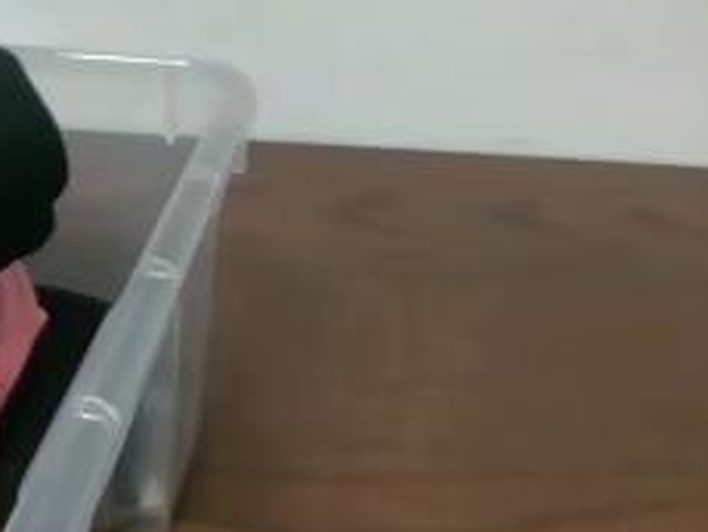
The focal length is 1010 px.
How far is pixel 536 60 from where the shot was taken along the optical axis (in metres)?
0.591

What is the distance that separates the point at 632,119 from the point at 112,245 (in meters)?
0.378

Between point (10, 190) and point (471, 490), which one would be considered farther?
point (471, 490)

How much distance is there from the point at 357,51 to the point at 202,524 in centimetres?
33.4

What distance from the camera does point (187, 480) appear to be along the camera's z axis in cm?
35.4

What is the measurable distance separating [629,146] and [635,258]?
0.388 feet

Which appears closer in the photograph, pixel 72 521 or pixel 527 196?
pixel 72 521

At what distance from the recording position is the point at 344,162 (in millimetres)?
600

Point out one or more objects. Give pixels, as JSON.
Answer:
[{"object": "bin wall", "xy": [128, 397]}]

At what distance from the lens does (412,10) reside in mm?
576

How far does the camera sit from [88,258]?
0.336 m

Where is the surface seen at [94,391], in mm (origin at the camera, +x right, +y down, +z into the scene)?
(-51, 25, 194)

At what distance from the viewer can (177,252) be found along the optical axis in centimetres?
24.0

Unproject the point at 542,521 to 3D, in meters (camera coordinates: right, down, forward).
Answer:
(0.064, 0.088, 0.350)

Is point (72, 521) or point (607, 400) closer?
point (72, 521)

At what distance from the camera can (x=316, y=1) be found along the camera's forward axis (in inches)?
22.56

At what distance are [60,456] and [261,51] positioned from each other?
440mm

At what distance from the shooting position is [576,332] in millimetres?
458
